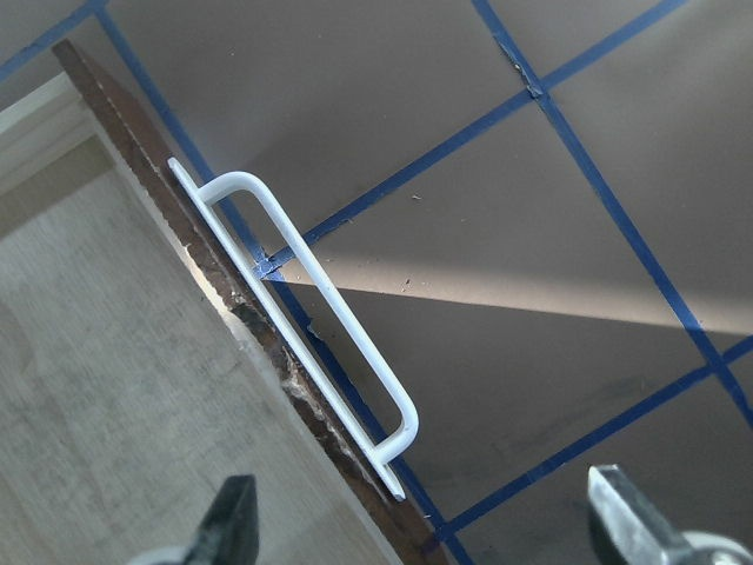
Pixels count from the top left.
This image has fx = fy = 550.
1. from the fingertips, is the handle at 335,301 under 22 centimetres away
Yes
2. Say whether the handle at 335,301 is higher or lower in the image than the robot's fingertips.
Higher
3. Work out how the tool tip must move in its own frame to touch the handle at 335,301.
3.4 centimetres left, 3.8 centimetres up, 11.2 centimetres forward
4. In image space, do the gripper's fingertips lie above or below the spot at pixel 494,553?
Above
